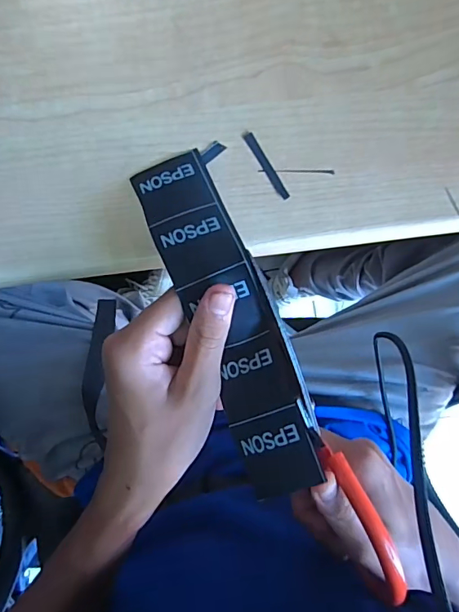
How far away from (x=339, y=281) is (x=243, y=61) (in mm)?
591

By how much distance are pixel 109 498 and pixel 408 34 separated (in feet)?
1.03

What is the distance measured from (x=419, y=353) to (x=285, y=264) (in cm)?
44.8

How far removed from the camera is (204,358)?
0.23 meters

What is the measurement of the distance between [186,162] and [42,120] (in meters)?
0.09

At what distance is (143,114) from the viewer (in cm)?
26.5

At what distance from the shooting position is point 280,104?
0.892ft

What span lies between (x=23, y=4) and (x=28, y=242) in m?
0.13

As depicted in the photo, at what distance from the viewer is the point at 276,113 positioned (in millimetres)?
272

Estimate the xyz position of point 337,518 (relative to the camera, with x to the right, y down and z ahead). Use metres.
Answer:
(0.058, 0.114, 0.247)

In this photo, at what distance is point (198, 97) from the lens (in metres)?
0.27

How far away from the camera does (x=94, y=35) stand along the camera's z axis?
0.26 meters

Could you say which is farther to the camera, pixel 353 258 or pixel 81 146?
pixel 353 258

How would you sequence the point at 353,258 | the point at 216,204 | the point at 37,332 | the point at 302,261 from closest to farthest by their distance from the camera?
the point at 216,204 < the point at 37,332 < the point at 353,258 < the point at 302,261

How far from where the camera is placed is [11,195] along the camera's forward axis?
26.4 cm

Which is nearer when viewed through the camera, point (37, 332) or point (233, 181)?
point (233, 181)

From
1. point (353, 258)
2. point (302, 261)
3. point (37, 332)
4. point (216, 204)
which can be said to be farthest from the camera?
point (302, 261)

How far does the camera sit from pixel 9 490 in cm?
57.2

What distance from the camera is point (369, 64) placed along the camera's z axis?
0.897 ft

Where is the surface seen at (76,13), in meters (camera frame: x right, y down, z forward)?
(-0.087, -0.166, 0.262)

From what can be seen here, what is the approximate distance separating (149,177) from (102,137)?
36 millimetres

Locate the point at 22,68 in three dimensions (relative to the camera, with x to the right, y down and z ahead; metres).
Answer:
(-0.117, -0.134, 0.261)

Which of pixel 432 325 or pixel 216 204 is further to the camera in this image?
pixel 432 325
